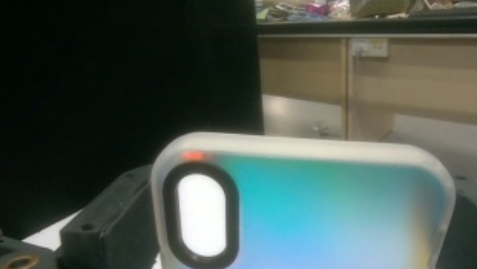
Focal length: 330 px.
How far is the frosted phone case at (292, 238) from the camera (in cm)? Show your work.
Physical span ≈ 6.1 cm
Edge pixels: (158, 238), (444, 238)
Span in pixels = 444 - 158 = 286 px
Depth = focal length * physical span / span in pixels = 330 * 6.1 / 286 = 7.0 cm
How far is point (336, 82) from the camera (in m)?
1.725
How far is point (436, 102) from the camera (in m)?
1.470
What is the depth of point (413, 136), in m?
2.108
